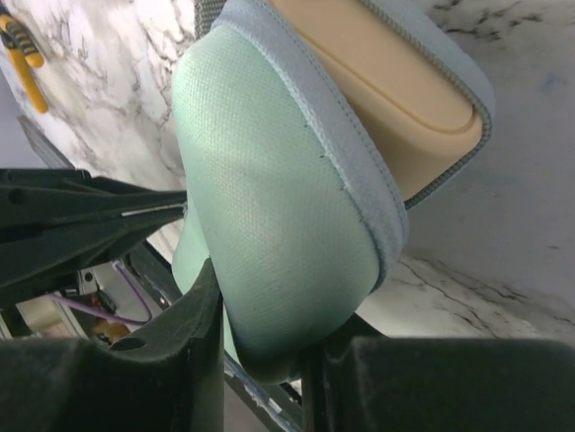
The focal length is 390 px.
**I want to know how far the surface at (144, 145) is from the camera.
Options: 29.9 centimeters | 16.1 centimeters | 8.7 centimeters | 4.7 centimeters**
29.9 centimeters

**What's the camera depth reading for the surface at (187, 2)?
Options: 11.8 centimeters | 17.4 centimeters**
17.4 centimeters

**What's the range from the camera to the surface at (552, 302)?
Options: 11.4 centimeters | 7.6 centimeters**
11.4 centimeters

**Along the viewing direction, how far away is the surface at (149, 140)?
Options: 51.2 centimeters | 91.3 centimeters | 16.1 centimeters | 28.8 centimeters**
28.8 centimeters

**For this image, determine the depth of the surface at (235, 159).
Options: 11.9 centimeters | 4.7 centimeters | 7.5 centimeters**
7.5 centimeters

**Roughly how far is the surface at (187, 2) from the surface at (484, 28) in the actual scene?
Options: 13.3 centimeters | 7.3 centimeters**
13.3 centimeters

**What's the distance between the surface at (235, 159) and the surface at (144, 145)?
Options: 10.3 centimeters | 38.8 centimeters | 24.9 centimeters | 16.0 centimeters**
24.9 centimeters

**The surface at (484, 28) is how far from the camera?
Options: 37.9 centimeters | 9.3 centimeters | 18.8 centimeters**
9.3 centimeters

